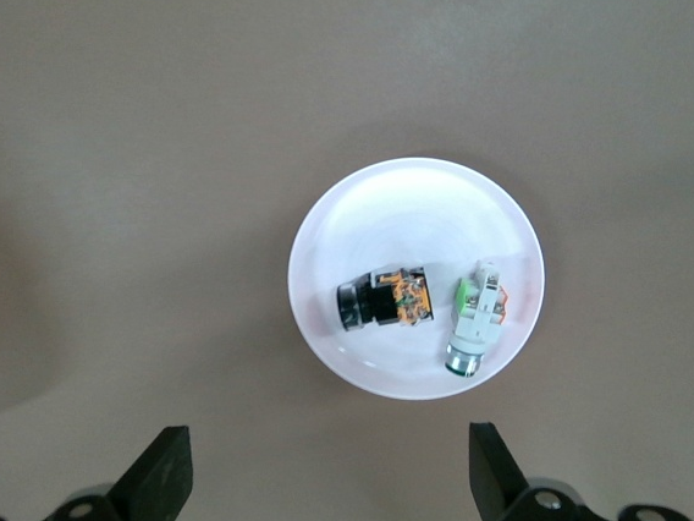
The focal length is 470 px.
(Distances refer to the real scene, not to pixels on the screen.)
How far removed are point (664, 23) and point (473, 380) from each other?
10.77 inches

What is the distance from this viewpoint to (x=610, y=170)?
323mm

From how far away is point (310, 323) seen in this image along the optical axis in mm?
365

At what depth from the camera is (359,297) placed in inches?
13.55

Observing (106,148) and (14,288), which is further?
(14,288)

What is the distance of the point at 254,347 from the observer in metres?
0.395

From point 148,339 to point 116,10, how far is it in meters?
0.253

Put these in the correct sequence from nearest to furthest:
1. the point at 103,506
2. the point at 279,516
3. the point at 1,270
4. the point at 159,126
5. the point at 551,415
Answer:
1. the point at 103,506
2. the point at 159,126
3. the point at 551,415
4. the point at 1,270
5. the point at 279,516

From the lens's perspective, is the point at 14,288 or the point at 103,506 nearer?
the point at 103,506

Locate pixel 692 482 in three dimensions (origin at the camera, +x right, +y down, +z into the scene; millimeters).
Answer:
(287, 184, 381)

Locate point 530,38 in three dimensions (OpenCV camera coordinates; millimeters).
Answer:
(122, -147, 307)

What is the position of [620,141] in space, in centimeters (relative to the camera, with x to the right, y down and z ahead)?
(18.8, -8.2, 31.7)

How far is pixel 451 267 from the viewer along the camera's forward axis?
0.350m

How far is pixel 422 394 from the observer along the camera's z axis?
1.213 feet

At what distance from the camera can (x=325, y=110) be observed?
336 millimetres

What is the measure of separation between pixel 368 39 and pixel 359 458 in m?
0.335

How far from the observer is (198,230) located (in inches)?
14.67

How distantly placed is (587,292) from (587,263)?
0.91 inches

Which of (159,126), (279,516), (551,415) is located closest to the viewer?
(159,126)

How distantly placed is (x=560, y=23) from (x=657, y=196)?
13.7cm

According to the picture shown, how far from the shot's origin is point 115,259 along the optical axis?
38.8 cm

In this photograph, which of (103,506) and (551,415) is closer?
(103,506)

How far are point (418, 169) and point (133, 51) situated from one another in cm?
22.0
